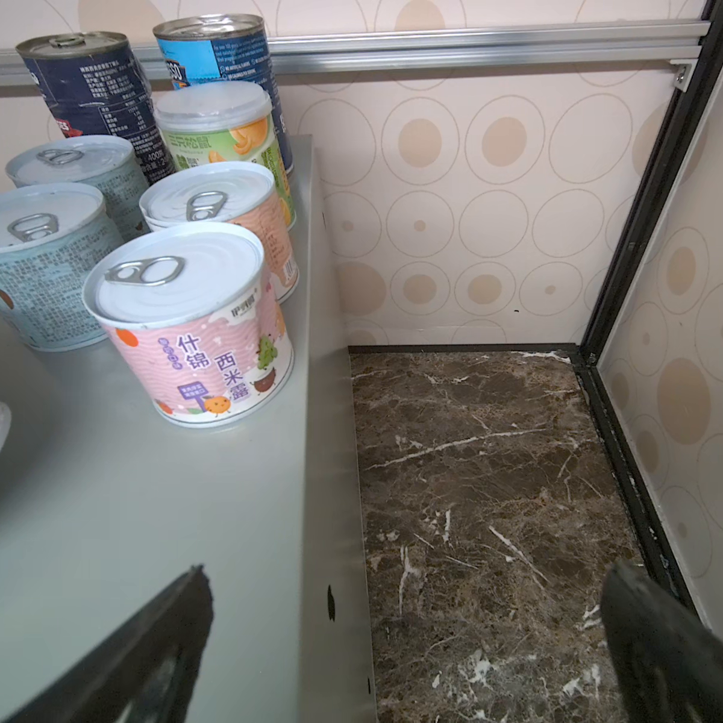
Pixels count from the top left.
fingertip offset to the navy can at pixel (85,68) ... left: 23.2 cm, up: 13.3 cm, forward: 29.3 cm
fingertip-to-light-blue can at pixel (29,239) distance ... 24.8 cm
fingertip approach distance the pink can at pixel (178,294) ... 10.1 cm
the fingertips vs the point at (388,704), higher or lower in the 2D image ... higher
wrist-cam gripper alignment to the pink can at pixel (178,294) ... left: 9.4 cm, up: 3.5 cm
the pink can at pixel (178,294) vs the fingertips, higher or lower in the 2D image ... higher
